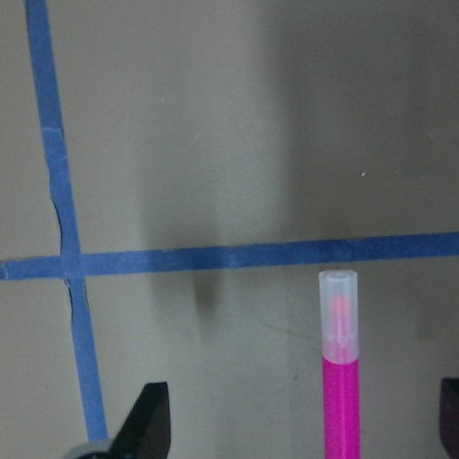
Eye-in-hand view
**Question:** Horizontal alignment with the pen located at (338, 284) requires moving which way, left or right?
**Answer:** Right

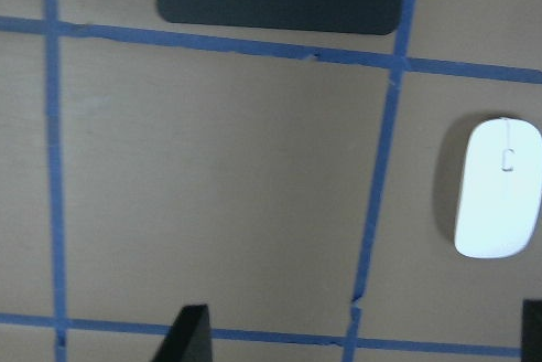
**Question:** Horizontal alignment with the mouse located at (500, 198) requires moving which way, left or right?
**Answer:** Right

